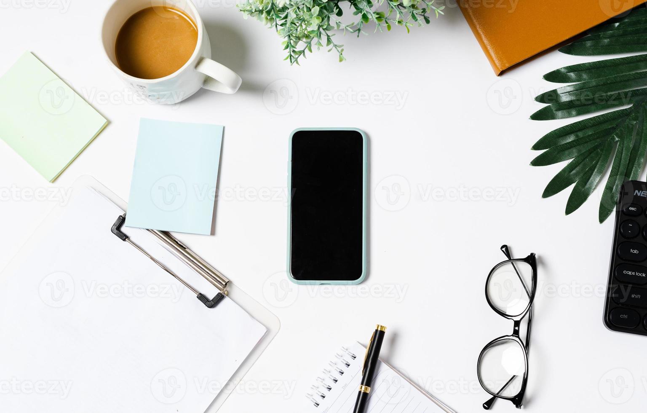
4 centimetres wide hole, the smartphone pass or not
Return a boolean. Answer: false
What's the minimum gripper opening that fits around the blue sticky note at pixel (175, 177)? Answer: 8.1 centimetres
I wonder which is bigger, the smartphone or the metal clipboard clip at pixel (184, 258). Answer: the smartphone
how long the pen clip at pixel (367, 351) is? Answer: 4.1 centimetres
